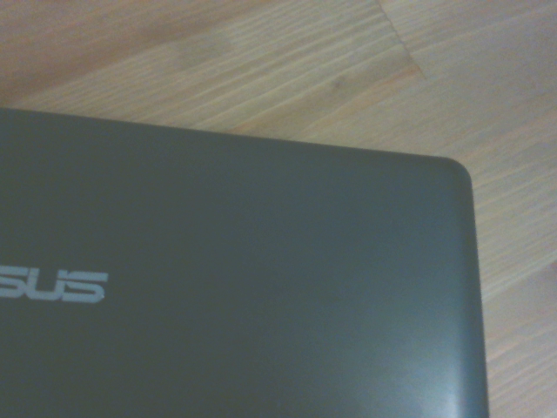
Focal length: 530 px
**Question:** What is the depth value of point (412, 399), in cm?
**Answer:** The camera is 17.5 cm from point (412, 399).

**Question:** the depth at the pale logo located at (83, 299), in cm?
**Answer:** 16.8 cm.

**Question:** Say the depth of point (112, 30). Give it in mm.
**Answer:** 212 mm or so.

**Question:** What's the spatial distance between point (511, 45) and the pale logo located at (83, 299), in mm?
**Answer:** Just about 209 mm.

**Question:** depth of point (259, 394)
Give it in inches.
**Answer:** Point (259, 394) sits about 6.6 in away.

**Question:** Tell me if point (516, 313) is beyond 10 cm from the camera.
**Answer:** Yes.

